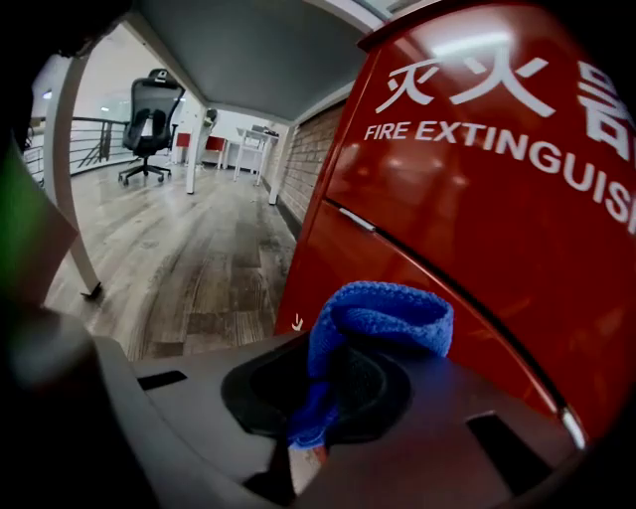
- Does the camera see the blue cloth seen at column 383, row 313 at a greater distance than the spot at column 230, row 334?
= no
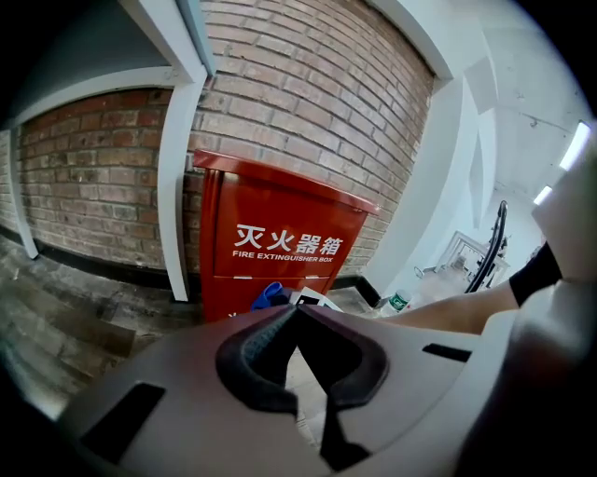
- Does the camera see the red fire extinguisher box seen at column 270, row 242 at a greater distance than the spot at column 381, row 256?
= no
